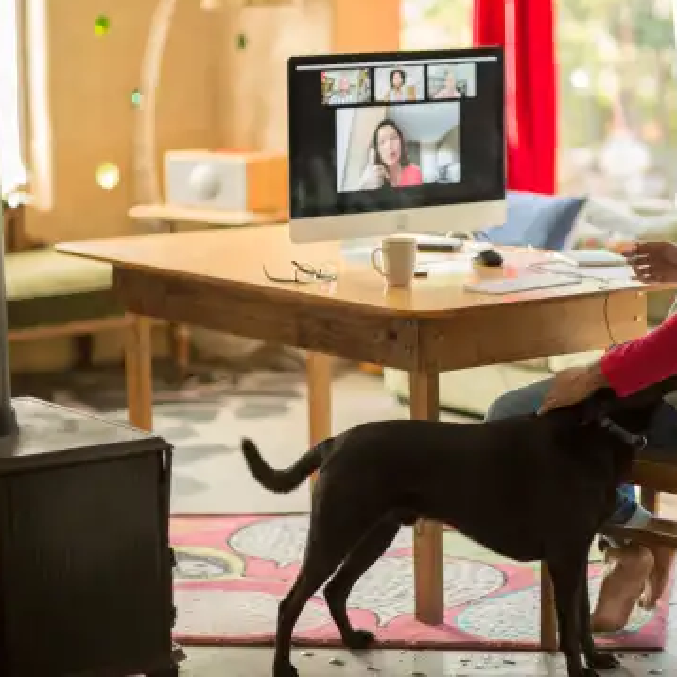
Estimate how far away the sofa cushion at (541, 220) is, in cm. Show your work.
Opposite edges: (482, 235), (586, 198)
Actual size ≈ 36.5 cm
Size in pixels = √((586 − 482)² + (235 − 198)²) = 110 px
Focal length ≈ 1920 px
Depth = focal length × actual size / size in pixels = 1920 × 36.5 / 110 = 637.1 cm
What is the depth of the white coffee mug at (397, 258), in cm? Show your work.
Opposite edges: (394, 236), (394, 287)
Actual size ≈ 11.9 cm
Size in pixels = 287 − 236 = 51 px
Depth = focal length × actual size / size in pixels = 1920 × 11.9 / 51 = 448.0 cm
